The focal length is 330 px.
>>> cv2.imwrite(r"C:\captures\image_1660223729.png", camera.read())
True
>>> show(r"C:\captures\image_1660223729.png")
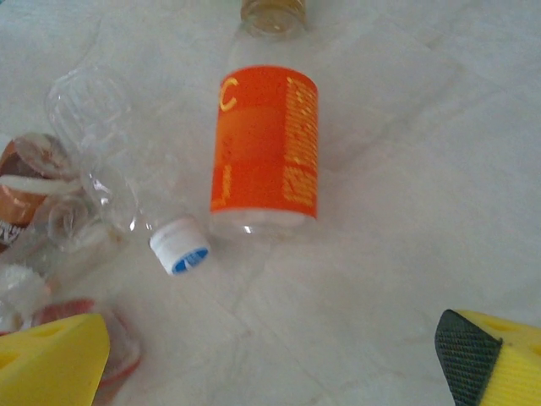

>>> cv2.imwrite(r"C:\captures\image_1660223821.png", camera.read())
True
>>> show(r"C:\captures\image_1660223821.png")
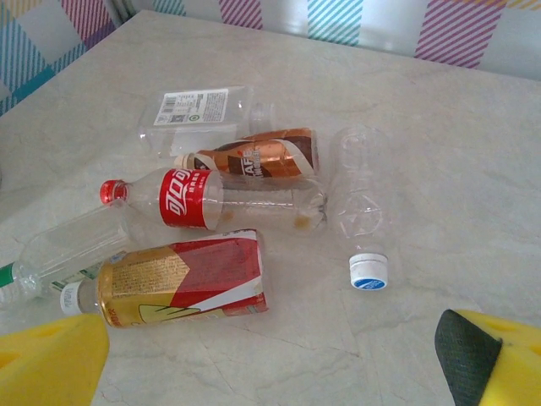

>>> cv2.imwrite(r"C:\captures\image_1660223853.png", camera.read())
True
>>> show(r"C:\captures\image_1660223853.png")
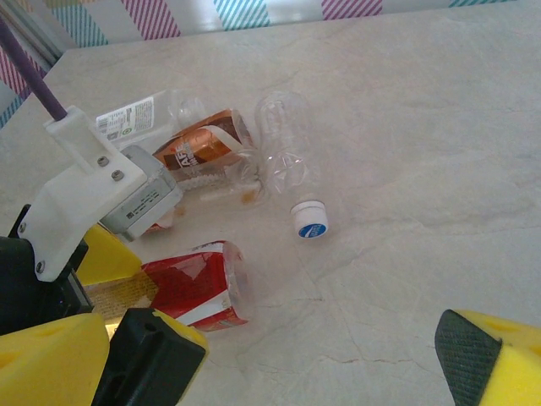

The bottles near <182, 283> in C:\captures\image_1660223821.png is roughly 0.06 m across.
